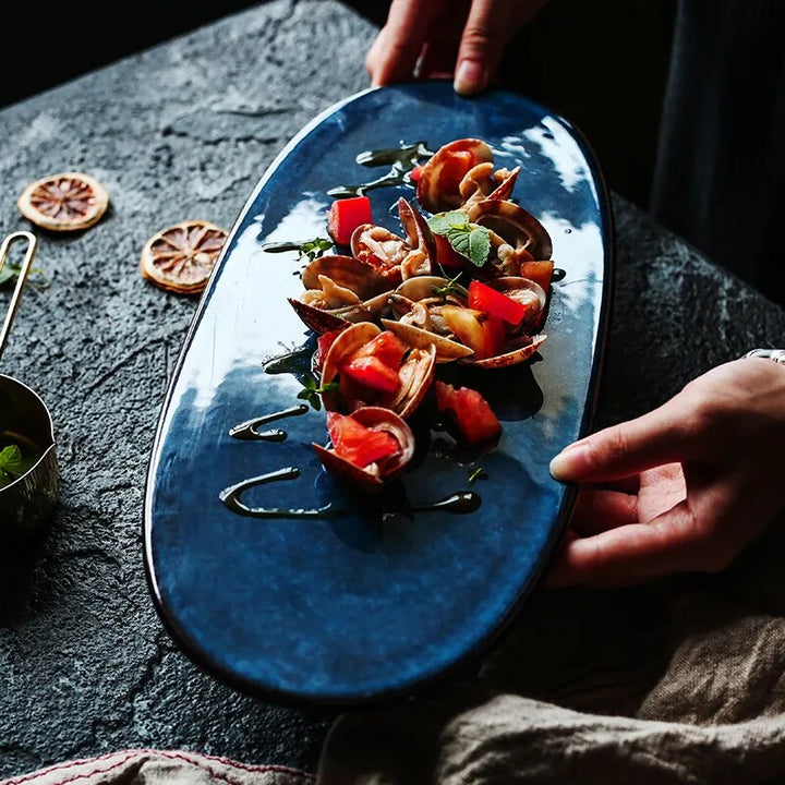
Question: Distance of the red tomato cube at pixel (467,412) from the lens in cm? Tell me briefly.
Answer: Its depth is about 75.5 cm.

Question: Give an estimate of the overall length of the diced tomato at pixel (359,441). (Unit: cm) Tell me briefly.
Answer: About 3.2 cm, I think.

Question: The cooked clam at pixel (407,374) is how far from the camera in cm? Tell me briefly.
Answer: It's about 76.4 cm away.

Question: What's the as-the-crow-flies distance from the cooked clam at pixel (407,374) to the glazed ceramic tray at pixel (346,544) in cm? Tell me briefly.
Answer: Just about 9.3 cm.

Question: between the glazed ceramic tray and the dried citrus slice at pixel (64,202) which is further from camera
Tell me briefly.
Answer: The dried citrus slice is the more distant one.

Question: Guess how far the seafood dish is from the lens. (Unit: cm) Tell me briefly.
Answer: That's 79.2 cm.

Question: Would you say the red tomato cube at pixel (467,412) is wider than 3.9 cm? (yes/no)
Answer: no

